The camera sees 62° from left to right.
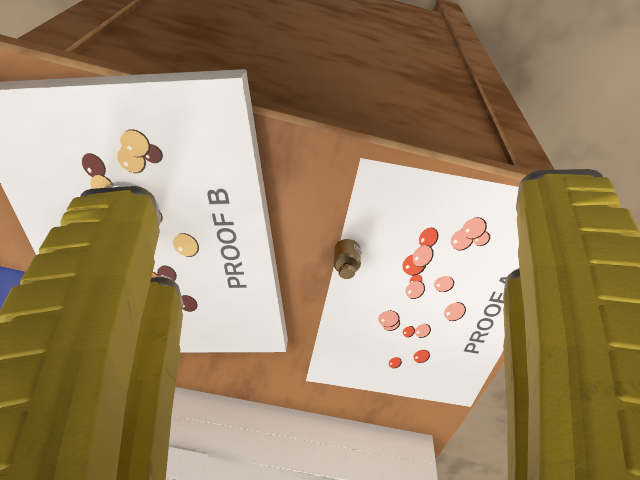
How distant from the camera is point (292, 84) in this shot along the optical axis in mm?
665

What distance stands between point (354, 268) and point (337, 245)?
0.037m

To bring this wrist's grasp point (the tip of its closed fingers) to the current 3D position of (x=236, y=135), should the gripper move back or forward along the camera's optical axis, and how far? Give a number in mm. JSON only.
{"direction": "forward", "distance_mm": 354}

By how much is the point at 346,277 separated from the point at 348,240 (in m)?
0.044

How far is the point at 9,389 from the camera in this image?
8.1 centimetres

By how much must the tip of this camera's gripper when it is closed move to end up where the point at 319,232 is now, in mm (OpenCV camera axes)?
(-5, -12, 445)

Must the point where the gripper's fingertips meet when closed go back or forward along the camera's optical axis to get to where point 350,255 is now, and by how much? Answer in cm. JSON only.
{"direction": "forward", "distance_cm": 42.4}

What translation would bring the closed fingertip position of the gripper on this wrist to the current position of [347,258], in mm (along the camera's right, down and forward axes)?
(25, 16, 425)

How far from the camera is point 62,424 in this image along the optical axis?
0.251 feet

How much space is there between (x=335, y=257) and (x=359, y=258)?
0.026 metres

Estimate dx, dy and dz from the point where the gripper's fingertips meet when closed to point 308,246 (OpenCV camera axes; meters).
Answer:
(-0.017, 0.004, 0.458)

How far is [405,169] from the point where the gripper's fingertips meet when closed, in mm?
405

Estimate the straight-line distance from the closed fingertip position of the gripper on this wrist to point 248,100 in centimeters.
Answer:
37.6

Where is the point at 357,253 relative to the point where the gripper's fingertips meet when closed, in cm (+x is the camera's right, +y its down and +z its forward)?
(3.7, 1.1, 43.1)

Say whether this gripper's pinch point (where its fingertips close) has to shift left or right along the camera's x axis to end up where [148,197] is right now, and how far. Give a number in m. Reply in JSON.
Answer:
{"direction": "left", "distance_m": 0.049}

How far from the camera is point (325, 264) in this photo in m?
0.619

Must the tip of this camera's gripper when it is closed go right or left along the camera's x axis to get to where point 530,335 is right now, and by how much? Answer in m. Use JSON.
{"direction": "right", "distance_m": 0.033}

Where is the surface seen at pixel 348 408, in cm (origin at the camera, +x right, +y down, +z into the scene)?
(4.2, 24.8, 78.3)

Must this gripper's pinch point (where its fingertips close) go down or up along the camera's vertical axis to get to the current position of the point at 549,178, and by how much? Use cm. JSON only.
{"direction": "up", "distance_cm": 1.9}

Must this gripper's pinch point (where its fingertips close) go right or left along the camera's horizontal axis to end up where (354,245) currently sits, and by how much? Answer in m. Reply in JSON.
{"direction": "right", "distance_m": 0.034}
